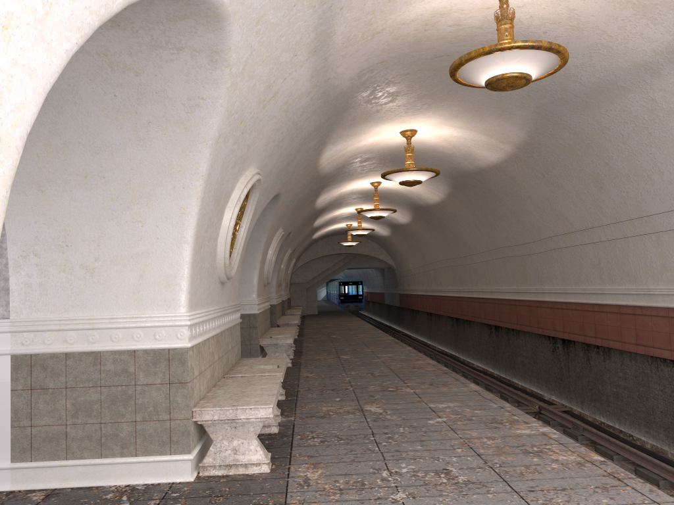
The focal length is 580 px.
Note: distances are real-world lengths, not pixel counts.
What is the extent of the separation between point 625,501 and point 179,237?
347 centimetres

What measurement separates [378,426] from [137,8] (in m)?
4.30

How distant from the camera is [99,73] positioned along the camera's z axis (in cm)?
361

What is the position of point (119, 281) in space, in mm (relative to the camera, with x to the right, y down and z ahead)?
(-1623, 218, 4354)

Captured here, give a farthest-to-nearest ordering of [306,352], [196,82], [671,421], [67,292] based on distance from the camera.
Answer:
[306,352] → [671,421] → [67,292] → [196,82]

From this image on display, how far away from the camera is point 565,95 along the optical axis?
23.6 ft

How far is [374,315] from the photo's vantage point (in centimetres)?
4269

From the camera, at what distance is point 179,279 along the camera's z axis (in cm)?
437

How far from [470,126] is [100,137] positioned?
21.9ft

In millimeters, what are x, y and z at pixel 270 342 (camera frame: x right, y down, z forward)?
(-1177, 1598, 10382)

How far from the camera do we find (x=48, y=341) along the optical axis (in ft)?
14.1

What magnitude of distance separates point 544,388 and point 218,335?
843 centimetres

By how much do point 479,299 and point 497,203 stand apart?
14.7 ft

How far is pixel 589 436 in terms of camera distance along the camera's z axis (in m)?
8.52

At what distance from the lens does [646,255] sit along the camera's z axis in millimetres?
7974

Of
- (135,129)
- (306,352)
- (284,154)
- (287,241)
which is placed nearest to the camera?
(135,129)

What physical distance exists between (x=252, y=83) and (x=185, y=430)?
259 centimetres

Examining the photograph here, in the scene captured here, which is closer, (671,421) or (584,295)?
(671,421)

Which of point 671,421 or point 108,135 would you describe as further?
point 671,421

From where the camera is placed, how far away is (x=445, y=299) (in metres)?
20.0

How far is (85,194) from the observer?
4234 mm

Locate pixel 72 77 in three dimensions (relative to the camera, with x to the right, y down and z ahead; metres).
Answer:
(-1.64, -1.09, 3.63)

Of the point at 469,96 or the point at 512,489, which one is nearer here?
the point at 512,489
